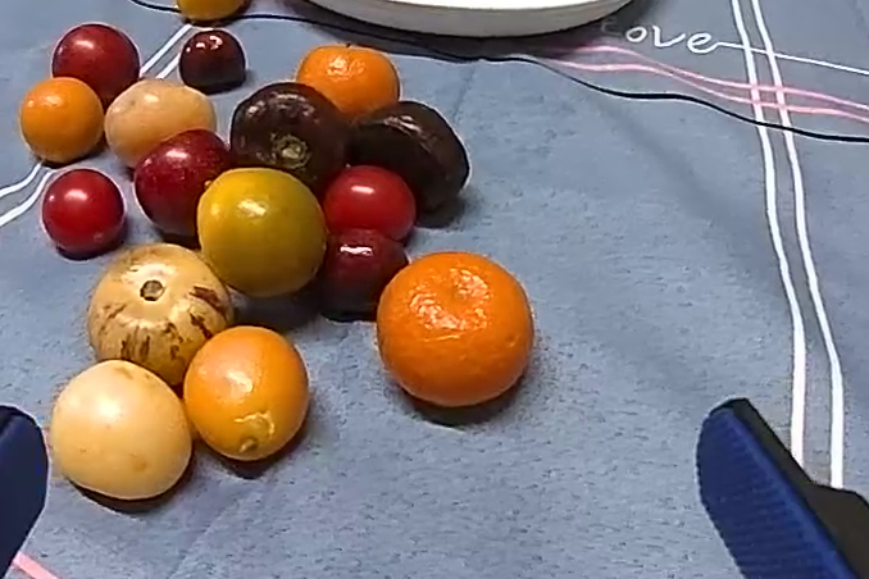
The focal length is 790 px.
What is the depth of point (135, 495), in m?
0.19
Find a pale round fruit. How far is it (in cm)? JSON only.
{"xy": [119, 431], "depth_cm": 19.0}
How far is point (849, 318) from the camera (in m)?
0.24
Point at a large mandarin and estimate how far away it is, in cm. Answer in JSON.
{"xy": [455, 328], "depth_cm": 21.2}
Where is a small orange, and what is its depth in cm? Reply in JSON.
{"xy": [246, 392], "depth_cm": 20.1}
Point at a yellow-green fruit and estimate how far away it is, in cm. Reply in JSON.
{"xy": [262, 229], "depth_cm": 23.1}
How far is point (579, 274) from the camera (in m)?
0.27
